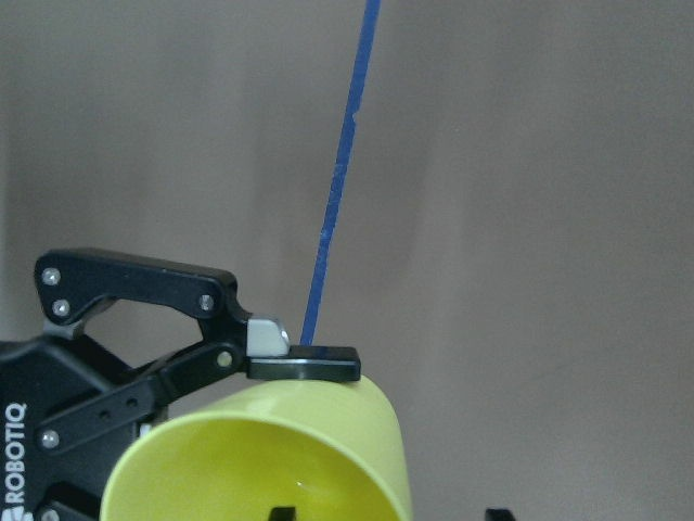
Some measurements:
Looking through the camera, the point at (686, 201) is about 0.260 m away.
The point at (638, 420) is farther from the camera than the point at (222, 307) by 0.111 m.
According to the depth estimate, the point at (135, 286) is 0.169 m from the camera.
